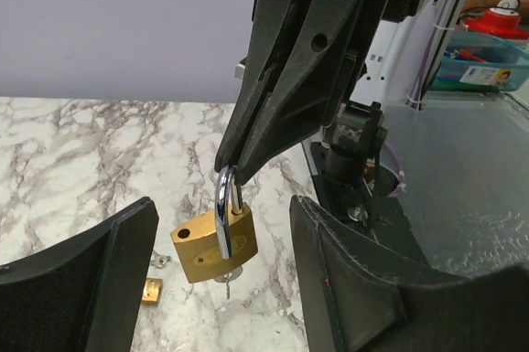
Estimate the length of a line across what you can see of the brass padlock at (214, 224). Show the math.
Actual size ≈ 4.5 cm
Endpoints: (173, 241), (250, 211)
Size in pixels = √((250 − 173)² + (241 − 211)²) = 83 px
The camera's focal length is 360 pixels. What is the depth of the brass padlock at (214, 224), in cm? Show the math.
Distance = focal length × actual size ÷ size in pixels = 360 × 4.5 ÷ 83 = 19.5 cm
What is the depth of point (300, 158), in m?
0.65
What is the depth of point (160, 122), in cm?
72.1
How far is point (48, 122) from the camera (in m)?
0.70
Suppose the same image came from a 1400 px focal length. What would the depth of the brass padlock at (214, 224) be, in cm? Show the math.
Distance = focal length × actual size ÷ size in pixels = 1400 × 4.5 ÷ 83 = 75.9 cm
